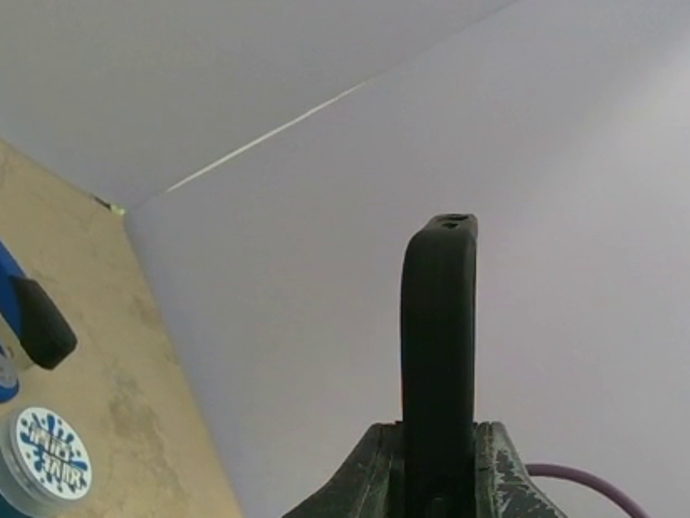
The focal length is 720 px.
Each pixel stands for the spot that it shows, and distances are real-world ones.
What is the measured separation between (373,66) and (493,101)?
0.516ft

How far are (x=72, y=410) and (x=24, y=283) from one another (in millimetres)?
124

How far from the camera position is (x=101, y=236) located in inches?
33.37

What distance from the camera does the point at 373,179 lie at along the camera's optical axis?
2.970 ft

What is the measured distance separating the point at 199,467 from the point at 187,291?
0.795 ft

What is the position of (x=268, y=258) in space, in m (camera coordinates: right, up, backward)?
(-0.089, -0.001, -0.910)

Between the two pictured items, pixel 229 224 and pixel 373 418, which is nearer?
pixel 373 418

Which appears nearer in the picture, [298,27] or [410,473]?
[410,473]

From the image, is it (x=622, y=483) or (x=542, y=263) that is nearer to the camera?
(x=622, y=483)

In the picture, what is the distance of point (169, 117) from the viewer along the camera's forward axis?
86.6 centimetres

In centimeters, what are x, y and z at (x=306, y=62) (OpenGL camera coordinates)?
(-4.0, 22.6, -87.4)

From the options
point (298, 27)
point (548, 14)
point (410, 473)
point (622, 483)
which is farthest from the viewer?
point (548, 14)

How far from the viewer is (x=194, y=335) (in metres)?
0.895

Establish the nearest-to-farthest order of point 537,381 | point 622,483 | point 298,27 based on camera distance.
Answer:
1. point 622,483
2. point 537,381
3. point 298,27

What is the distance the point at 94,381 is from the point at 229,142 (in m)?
0.386

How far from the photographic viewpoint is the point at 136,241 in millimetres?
961

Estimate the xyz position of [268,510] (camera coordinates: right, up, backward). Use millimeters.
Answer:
(-84, -279, -805)

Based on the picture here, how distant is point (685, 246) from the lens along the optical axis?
771mm

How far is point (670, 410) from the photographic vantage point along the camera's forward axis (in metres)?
0.721

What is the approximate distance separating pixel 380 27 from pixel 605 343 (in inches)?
17.83

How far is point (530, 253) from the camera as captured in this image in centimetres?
82.0

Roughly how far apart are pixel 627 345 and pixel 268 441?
0.421 meters

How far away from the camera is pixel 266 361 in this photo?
866 millimetres
